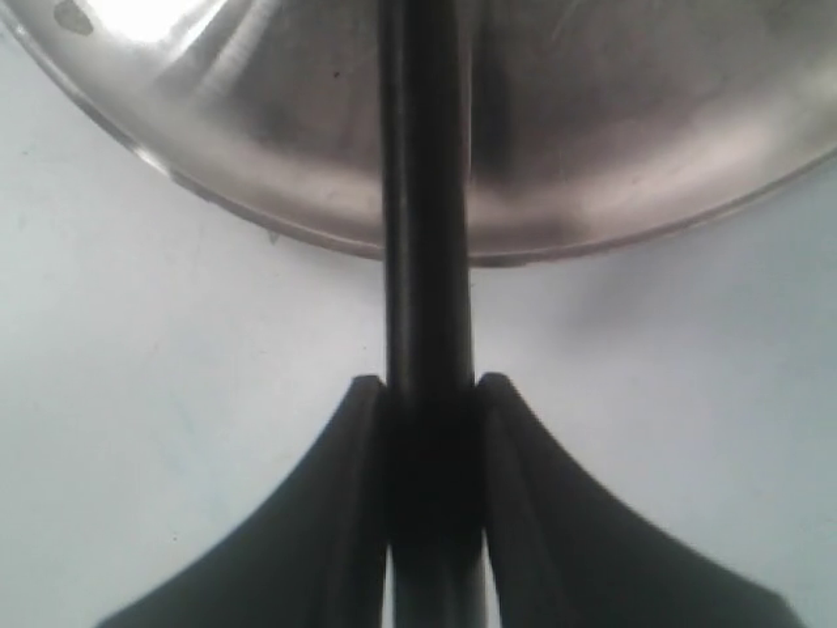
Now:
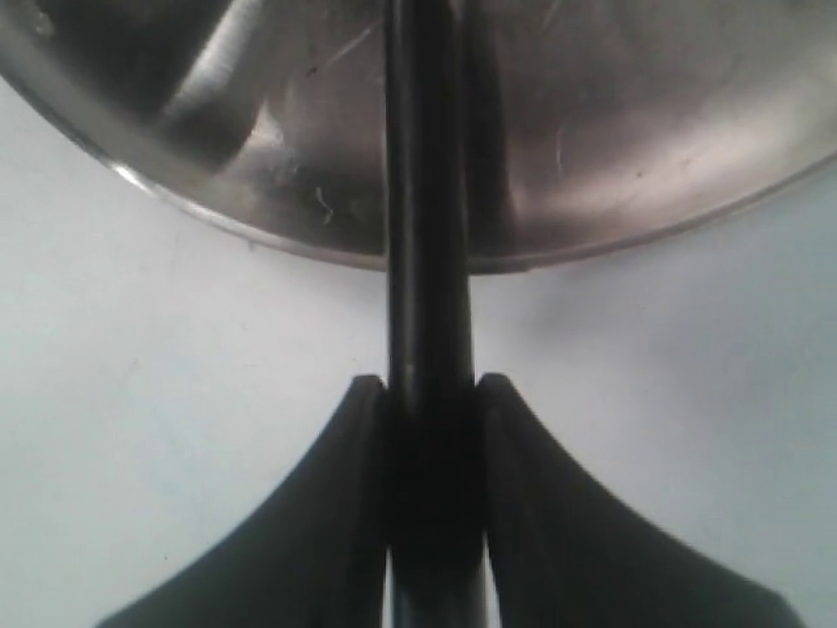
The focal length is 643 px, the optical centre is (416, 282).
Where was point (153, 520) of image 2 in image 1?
[166, 506]
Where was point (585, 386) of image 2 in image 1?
[575, 381]
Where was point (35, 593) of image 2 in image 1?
[47, 578]
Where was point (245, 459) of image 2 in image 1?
[255, 448]
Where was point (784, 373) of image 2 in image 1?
[756, 370]
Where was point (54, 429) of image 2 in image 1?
[73, 418]
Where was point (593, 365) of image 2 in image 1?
[582, 361]
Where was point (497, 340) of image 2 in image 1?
[495, 337]
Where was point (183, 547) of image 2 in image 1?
[194, 532]
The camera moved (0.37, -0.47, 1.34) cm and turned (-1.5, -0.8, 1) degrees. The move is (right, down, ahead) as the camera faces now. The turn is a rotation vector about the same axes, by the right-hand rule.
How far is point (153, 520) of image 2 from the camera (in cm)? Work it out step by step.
In image 1: (166, 506)
Lens distortion: small
With the camera's turn undone = (166, 506) rotated by (1.5, 0.8, -1) degrees = (182, 490)
Shift in y = 490 - 520 = -30 px
Pixels from centre = 490 - 282 = 208 px
Depth = (focal length × move down - pixels from centre × move ahead) / shift = (643 × (-0.47) - 208 × 1.34) / (-30) = (-302.21 - 278.72) / (-30) = -580.93 / (-30) = 19.4 cm
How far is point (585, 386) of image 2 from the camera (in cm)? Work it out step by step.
In image 1: (575, 381)
Lens distortion: small
With the camera's turn undone = (575, 381) rotated by (1.5, 0.8, -1) degrees = (586, 361)
Shift in y = 361 - 386 = -25 px
Pixels from centre = 361 - 282 = 79 px
Depth = (focal length × move down - pixels from centre × move ahead) / shift = (643 × (-0.47) - 79 × 1.34) / (-25) = (-302.21 - 105.86) / (-25) = -408.07 / (-25) = 16.3 cm
